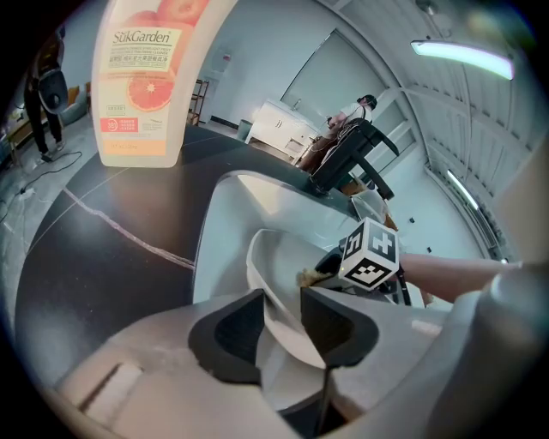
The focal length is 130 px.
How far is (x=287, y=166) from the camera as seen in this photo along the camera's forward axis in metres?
0.29

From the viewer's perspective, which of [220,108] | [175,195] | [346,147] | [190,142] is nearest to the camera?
[175,195]

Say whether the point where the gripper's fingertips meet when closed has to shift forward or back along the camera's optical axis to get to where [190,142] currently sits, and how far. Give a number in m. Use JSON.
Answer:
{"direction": "forward", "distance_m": 0.060}

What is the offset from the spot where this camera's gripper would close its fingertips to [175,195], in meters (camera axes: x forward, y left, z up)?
(0.010, 0.120, 0.083)

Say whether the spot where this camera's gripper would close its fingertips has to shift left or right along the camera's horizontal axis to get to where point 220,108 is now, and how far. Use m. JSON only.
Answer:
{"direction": "left", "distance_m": 0.965}

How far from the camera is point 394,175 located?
277.3 cm

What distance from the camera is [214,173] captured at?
16.5cm

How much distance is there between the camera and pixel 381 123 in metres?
1.92

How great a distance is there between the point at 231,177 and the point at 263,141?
6.836 ft

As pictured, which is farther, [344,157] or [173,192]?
[344,157]

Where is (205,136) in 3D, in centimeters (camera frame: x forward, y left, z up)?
(19.9, 13.5, 16.3)

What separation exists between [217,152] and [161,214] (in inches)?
5.63

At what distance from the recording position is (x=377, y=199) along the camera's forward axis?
102.3cm

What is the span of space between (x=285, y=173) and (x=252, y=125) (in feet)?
6.37

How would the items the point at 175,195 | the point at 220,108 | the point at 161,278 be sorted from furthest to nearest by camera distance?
the point at 220,108 > the point at 175,195 > the point at 161,278

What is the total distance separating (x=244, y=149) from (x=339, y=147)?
0.656 ft

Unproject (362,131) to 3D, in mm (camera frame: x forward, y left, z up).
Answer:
(196, -167, 180)

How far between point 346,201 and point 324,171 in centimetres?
15.4

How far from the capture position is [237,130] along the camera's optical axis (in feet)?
6.40

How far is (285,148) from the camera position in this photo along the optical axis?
2.00 m

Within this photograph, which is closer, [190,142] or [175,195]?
[175,195]

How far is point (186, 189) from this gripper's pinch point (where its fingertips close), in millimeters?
149

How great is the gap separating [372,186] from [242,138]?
3.36 m

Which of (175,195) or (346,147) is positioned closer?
(175,195)

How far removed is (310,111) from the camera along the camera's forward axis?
1858 millimetres

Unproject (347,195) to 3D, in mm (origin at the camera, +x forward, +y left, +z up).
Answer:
(2661, -1584, 626)

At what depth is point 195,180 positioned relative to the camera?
0.14 m
